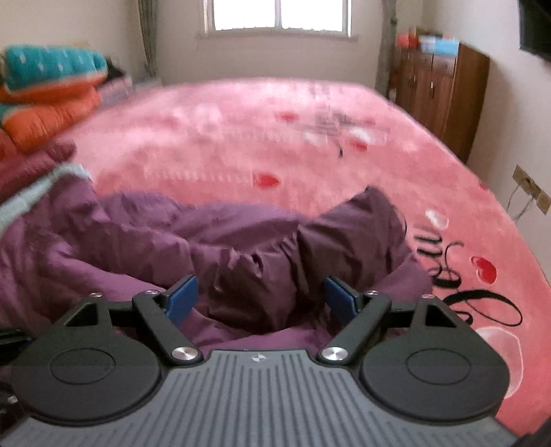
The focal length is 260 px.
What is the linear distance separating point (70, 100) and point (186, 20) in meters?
1.618

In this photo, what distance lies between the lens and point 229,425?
41 mm

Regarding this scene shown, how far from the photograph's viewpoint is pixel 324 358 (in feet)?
0.200

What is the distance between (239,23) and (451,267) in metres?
2.404

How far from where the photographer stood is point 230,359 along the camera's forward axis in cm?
6.0

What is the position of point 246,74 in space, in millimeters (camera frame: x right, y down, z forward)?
(-197, -1348, 1950)

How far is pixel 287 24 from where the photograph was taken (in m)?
1.697

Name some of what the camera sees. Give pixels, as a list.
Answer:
- pink blanket (276, 144)

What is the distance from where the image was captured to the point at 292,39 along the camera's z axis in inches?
67.43

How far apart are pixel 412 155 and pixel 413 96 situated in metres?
1.431

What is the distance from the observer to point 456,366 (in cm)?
4.7

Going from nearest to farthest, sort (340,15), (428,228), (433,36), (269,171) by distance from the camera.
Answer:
1. (428,228)
2. (269,171)
3. (433,36)
4. (340,15)

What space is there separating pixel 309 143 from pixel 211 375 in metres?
0.611

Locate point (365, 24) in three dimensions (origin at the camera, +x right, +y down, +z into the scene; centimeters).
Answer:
(80.5, -170.3, 152.0)

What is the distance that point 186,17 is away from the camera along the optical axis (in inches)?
64.06

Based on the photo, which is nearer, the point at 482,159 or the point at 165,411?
the point at 165,411

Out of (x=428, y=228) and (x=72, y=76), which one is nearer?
(x=428, y=228)

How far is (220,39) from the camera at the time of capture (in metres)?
1.764
